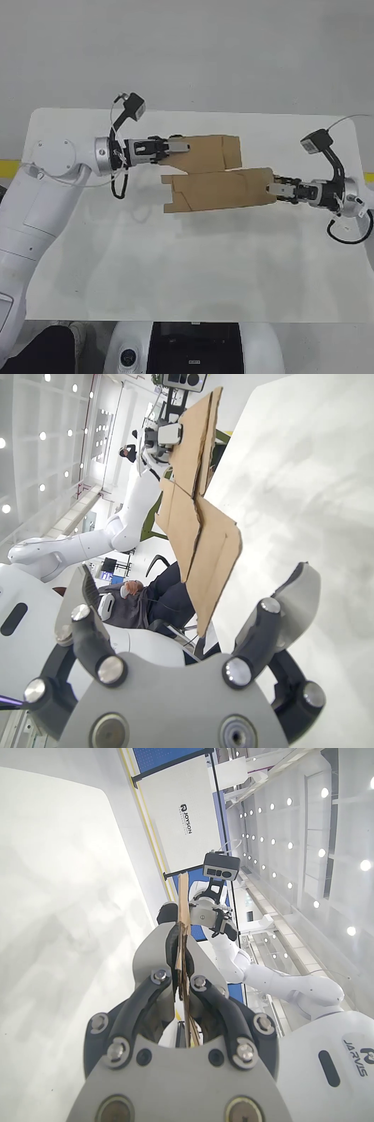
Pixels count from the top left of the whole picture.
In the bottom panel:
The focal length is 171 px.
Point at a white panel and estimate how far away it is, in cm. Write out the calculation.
Pixel: (179, 819)
Edges: (154, 824), (214, 804)
Span in pixels = sqrt((214 - 154)^2 + (824 - 804)^2) = 63 px
Physical span ≈ 95.5 cm
Distance = focal length * physical span / span in pixels = 171 * 95.5 / 63 = 259.2 cm
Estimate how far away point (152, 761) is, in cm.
222.7
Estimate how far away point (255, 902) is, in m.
6.50
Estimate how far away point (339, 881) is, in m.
3.77
